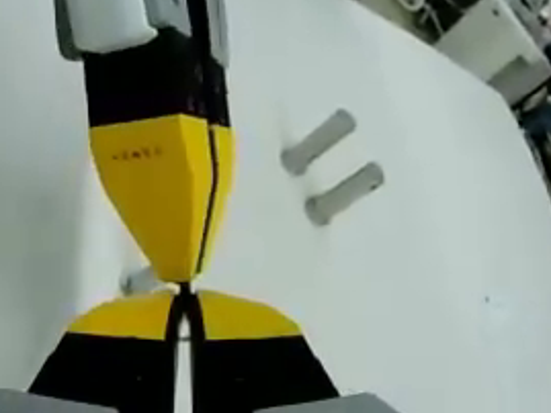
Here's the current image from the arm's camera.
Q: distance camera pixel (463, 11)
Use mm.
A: Approx. 3174 mm.
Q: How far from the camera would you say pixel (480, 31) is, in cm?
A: Approx. 301.3 cm.
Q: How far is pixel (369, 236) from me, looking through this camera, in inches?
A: Approx. 14.9 in.
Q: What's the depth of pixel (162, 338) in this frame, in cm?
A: Approx. 9.0 cm.
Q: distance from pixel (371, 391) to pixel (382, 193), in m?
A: Approx. 0.192 m.
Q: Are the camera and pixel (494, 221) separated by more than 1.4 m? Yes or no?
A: No.
